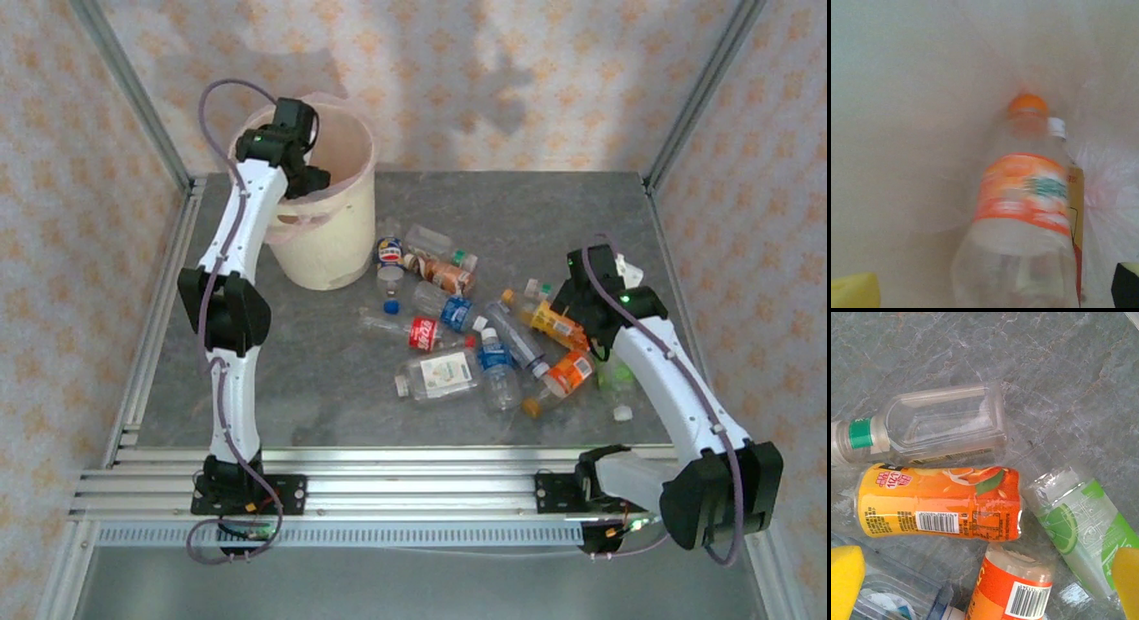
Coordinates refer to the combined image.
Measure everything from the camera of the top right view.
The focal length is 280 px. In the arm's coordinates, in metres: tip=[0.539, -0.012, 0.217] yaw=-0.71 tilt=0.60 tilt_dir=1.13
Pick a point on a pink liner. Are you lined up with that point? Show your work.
Pink liner: at (872, 108)
Spot straight below the gripper: (1033, 230)
Gap right in the image ~ -0.191 m
Gap up in the image ~ 0.148 m
Image right, in the arm's axes = (cos(yaw), sin(yaw)) = (cos(-0.71), sin(-0.71)) = (0.758, -0.652)
Image up, in the arm's axes = (-sin(yaw), cos(yaw)) = (0.652, 0.758)
Move = gap right * image right + gap up * image up = -0.191 * (0.758, -0.652) + 0.148 * (0.652, 0.758) = (-0.048, 0.237) m
New position = tip + move = (0.539, -0.012) + (-0.048, 0.237) = (0.491, 0.225) m
Length of the move = sqrt((-0.048)**2 + 0.237**2) = 0.242 m
Lined up (within 0.02 m)? 0.242 >= 0.02, so no
